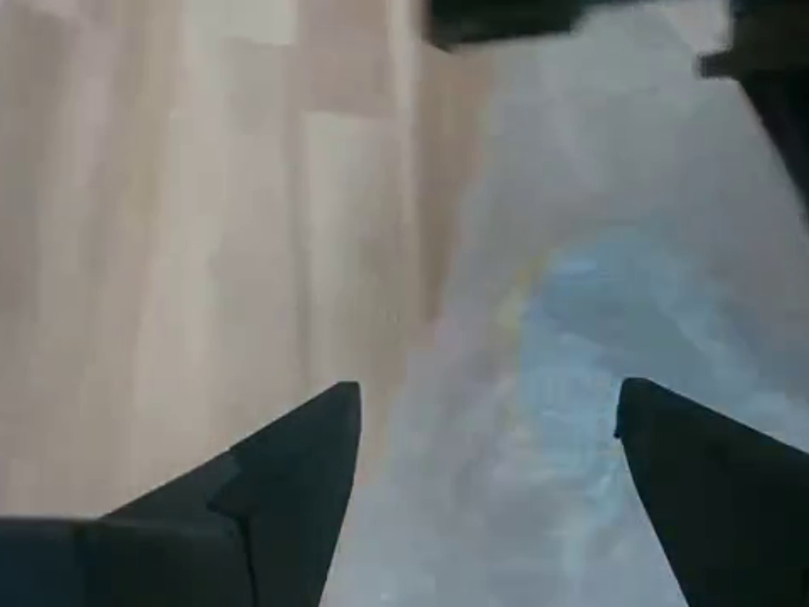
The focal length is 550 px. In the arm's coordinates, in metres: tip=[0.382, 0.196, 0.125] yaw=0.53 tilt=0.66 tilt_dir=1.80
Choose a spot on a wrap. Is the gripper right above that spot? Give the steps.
Wrap: at (604, 339)
Spot straight below the gripper: (386, 430)
Gap right in the image ≈ 0.112 m
Gap up in the image ≈ 0.047 m
Image right, in the arm's axes = (cos(yaw), sin(yaw)) = (cos(0.53), sin(0.53)) = (0.863, 0.506)
Image up, in the arm's axes = (-sin(yaw), cos(yaw)) = (-0.506, 0.863)
Move = gap right × image right + gap up × image up = 0.112 × (0.863, 0.506) + 0.047 × (-0.506, 0.863) = (0.073, 0.097) m
New position = tip + move = (0.382, 0.196) + (0.073, 0.097) = (0.455, 0.293) m
Distance to move = √(0.073² + 0.097²) = 0.121 m
Lined up (within 0.02 m)? 0.121 ≥ 0.02, so no
